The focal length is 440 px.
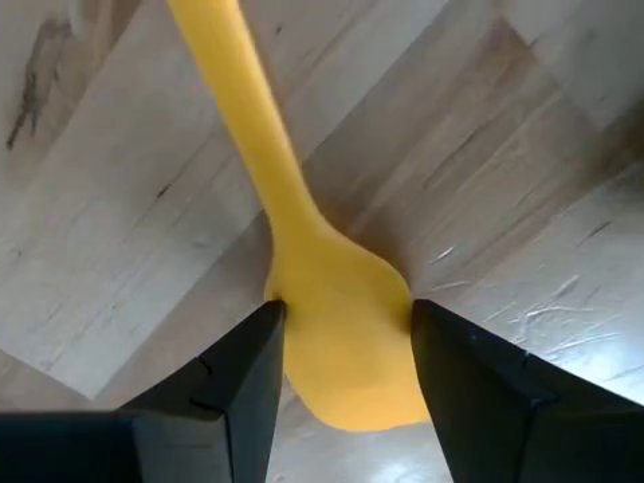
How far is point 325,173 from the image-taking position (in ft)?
0.307

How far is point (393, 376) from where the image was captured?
0.367 ft

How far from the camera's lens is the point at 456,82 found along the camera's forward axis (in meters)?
0.086

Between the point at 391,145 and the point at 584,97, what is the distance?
0.131 ft

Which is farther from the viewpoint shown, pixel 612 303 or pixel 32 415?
pixel 612 303

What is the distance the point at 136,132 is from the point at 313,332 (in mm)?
60

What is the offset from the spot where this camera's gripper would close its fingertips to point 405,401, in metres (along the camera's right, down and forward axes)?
(0.015, 0.024, 0.007)

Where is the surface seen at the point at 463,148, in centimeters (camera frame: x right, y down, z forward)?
(3.0, -2.0, 9.2)

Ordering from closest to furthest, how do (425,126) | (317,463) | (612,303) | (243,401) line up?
(243,401)
(425,126)
(612,303)
(317,463)

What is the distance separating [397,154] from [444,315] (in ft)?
0.118

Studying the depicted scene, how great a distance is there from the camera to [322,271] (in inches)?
3.88

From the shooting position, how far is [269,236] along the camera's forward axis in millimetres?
100

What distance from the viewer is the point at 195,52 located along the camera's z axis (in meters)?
0.080

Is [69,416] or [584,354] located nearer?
[69,416]

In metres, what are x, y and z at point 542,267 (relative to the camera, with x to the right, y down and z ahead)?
(0.053, 0.006, 0.106)

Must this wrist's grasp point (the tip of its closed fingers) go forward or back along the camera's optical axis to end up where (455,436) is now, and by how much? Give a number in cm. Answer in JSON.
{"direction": "back", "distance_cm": 2.8}

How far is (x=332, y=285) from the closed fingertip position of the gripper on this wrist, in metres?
0.014

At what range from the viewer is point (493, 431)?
0.068m

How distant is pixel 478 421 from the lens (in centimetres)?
7.3

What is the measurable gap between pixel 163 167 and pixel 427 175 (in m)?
0.057

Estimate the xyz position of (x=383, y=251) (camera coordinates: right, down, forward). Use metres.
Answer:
(0.014, 0.002, 0.102)

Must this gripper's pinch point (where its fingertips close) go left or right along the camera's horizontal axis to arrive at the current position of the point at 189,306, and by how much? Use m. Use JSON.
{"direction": "left", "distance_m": 0.041}

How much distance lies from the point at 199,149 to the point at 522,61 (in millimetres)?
67

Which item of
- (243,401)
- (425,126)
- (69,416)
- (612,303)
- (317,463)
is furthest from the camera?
(317,463)

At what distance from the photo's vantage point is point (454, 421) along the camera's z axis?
0.267ft

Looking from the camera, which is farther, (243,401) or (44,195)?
(44,195)

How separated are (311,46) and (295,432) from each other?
0.345ft
